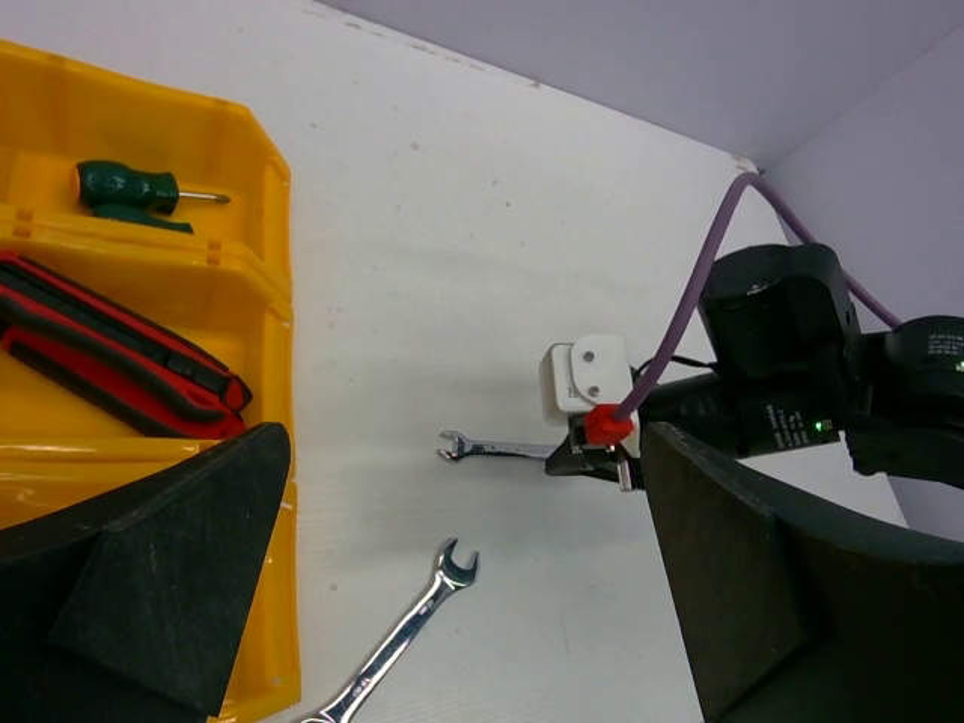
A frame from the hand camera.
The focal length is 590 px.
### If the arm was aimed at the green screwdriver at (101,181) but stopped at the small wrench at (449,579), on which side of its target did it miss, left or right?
Right

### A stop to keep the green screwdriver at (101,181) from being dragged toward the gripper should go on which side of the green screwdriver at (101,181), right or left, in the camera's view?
Right

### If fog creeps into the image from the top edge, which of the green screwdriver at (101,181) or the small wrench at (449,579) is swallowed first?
The green screwdriver

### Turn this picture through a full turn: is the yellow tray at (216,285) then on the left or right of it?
Left

